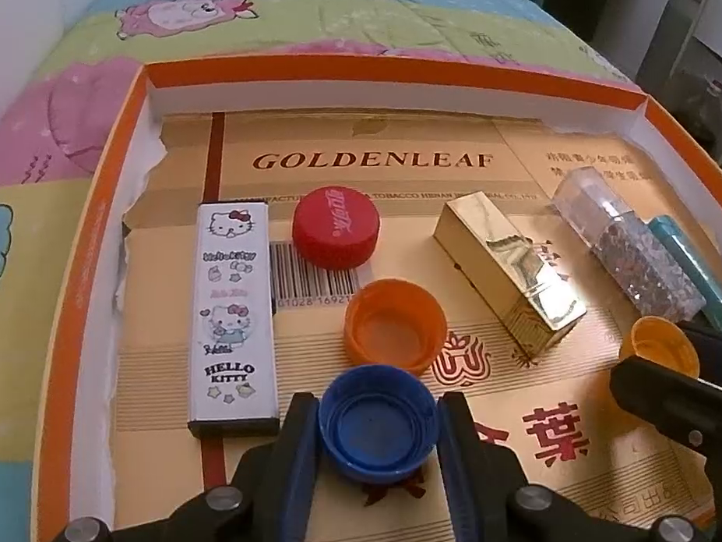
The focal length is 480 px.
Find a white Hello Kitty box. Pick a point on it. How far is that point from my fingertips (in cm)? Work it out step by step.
Where the fingertips would meet: pixel (379, 407), depth ≈ 13.1 cm
White Hello Kitty box: pixel (232, 387), depth ≈ 12.0 cm
Ahead = object depth − fingertip depth = 12.0 − 13.1 = -1.1 cm
Right of the fingertips ≈ -3.9 cm
Down from the fingertips ≈ -0.7 cm
Distance = √(ahead² + right² + down²) = √((-1.1)² + (-3.9)² + (-0.7)²) = 4.1 cm
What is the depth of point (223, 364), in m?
0.122
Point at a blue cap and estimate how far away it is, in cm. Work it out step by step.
Pixel: (375, 415)
Edge pixels: (378, 365), (378, 483)
Size in the image = 483 − 365 = 118 px
Actual size ≈ 3.1 cm
Depth = focal length × actual size ÷ size in the image = 480 × 3.1 ÷ 118 = 12.6 cm
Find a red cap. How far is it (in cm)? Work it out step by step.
Pixel: (336, 221)
Edge pixels: (292, 227), (378, 227)
Size in the image = 378 − 292 = 86 px
Actual size ≈ 2.9 cm
Depth = focal length × actual size ÷ size in the image = 480 × 2.9 ÷ 86 = 16.2 cm
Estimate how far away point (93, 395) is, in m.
0.114
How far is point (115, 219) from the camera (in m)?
0.151
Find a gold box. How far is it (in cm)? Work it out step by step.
Pixel: (492, 253)
Edge pixels: (478, 290), (533, 247)
Size in the image = √((533 − 478)² + (290 − 247)²) = 70 px
Actual size ≈ 2.4 cm
Depth = focal length × actual size ÷ size in the image = 480 × 2.4 ÷ 70 = 16.5 cm
